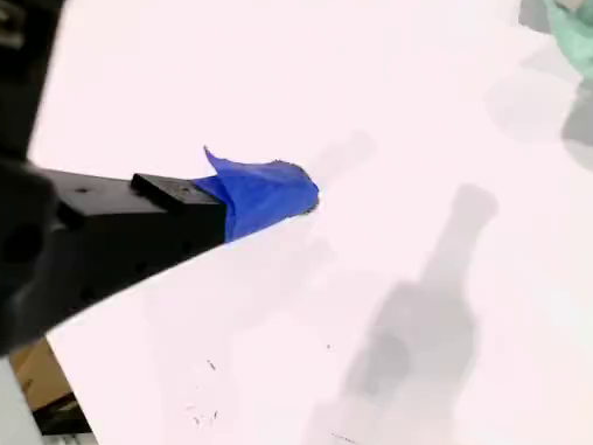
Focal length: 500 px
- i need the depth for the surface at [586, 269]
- approx. 14.6cm
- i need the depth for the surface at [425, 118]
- approx. 19.8cm
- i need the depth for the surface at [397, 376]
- approx. 18.1cm
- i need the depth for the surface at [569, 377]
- approx. 14.2cm
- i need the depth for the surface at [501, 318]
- approx. 15.9cm
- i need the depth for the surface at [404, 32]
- approx. 21.9cm
